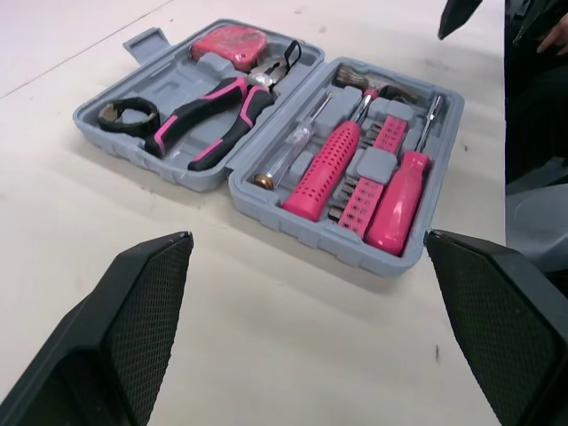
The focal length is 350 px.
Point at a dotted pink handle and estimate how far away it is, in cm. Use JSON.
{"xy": [306, 201], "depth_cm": 20.7}
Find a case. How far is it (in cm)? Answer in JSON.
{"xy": [169, 79], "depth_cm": 28.9}
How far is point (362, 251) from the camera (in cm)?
18.7
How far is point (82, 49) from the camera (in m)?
0.347
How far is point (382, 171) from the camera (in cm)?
22.9
